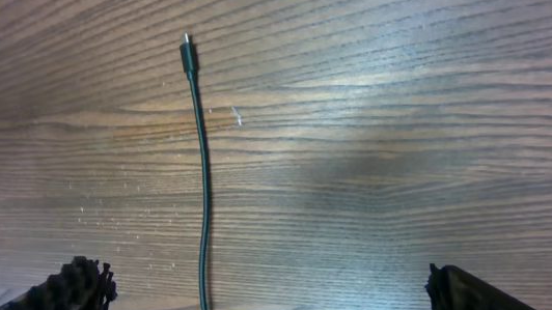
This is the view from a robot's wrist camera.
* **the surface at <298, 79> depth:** 22.9 centimetres
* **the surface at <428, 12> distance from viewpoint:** 20.3 centimetres
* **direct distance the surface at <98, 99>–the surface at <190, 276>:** 16.4 centimetres
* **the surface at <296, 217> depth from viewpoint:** 24.2 centimetres
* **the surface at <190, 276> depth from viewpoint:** 27.3 centimetres
